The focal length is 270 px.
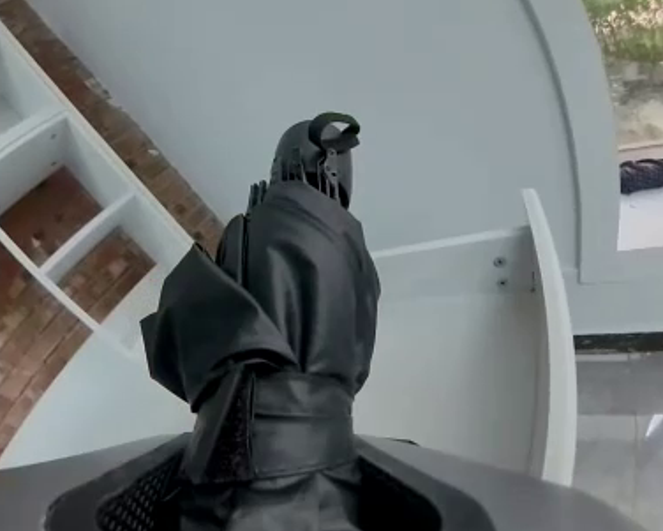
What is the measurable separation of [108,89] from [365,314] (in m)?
1.183

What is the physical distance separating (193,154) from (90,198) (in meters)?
0.364

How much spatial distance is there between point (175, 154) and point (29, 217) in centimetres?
52.9

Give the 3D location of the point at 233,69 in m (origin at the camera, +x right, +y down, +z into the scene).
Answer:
(-0.218, -0.505, 0.580)

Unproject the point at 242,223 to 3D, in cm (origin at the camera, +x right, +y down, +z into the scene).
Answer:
(-3.3, -1.7, 9.8)

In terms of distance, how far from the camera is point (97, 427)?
0.372 metres

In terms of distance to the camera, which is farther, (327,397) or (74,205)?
(74,205)

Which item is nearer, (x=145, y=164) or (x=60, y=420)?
(x=60, y=420)

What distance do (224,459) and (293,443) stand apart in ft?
0.072

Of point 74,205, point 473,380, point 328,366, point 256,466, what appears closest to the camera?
point 256,466

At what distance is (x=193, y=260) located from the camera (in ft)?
0.299

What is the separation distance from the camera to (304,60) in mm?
535

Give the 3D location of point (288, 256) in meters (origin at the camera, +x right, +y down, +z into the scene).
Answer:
(-0.015, -0.003, 0.092)

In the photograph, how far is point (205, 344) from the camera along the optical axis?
0.254 feet

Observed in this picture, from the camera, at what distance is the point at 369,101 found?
1.852 feet

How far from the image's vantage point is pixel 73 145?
1.424 feet

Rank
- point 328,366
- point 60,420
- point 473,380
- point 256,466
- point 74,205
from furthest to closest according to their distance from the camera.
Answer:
point 74,205
point 60,420
point 473,380
point 328,366
point 256,466

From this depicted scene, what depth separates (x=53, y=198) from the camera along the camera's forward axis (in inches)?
20.30

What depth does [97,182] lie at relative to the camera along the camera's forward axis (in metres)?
0.509

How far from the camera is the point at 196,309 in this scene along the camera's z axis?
8.3cm

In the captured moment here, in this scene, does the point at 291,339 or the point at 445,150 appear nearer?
the point at 291,339

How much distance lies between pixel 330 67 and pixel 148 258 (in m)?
0.711

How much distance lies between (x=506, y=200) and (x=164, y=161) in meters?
1.056
